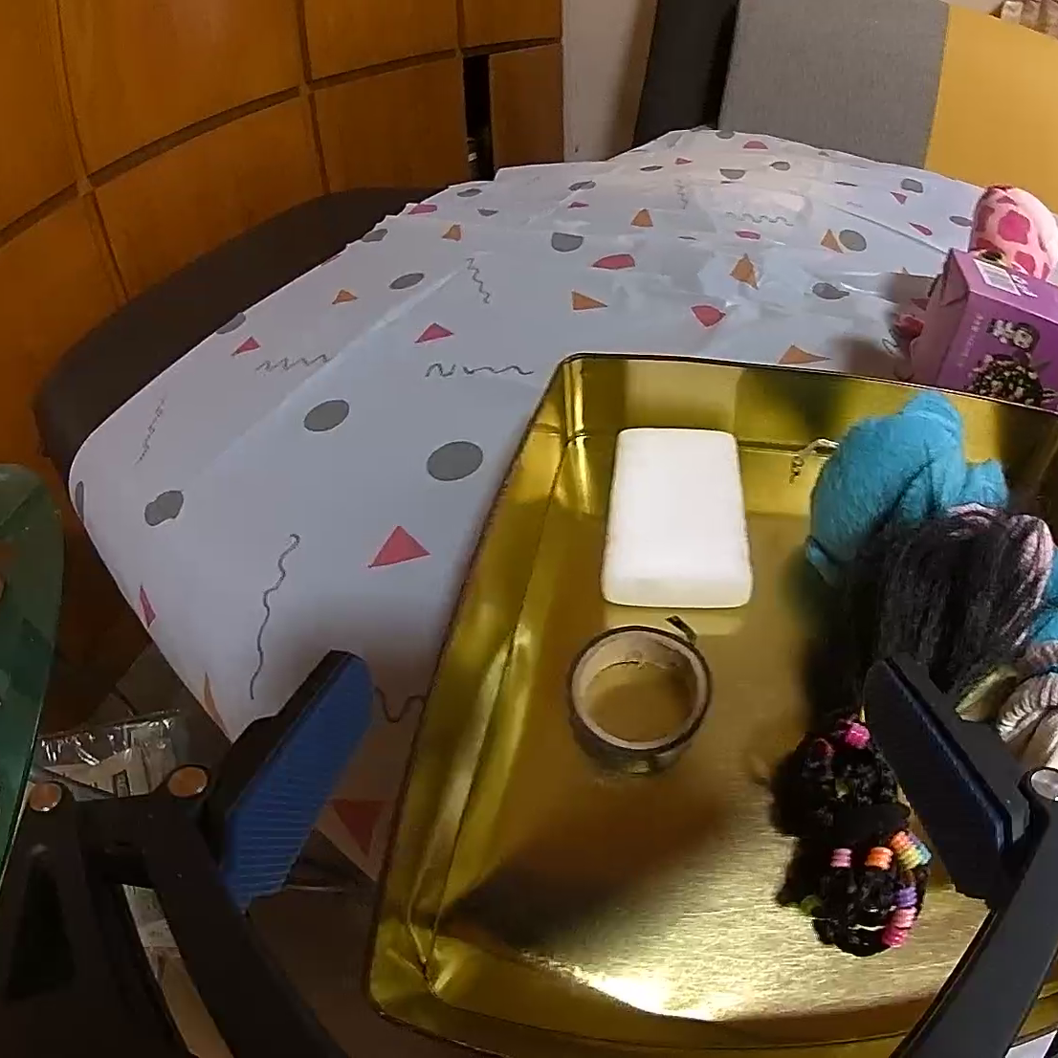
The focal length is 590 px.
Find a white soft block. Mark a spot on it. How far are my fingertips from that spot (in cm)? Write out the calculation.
Where the fingertips would meet: at (616, 634), depth ≈ 13.1 cm
White soft block: at (678, 546), depth ≈ 23.5 cm
Forward = object depth - fingertip depth = 23.5 - 13.1 = 10.4 cm
Right of the fingertips ≈ 2.5 cm
Down from the fingertips ≈ -0.9 cm
Distance = sqrt(forward^2 + right^2 + down^2) = sqrt(10.4^2 + 2.5^2 + (-0.9)^2) = 10.7 cm
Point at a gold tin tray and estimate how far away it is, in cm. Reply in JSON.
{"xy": [562, 904], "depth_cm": 15.4}
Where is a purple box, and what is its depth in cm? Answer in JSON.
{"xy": [1007, 334], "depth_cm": 24.6}
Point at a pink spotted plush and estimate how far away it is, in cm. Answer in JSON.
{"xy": [1013, 227], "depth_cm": 30.8}
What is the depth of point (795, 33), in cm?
78.8
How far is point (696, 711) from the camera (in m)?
0.20
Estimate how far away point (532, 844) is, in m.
0.17
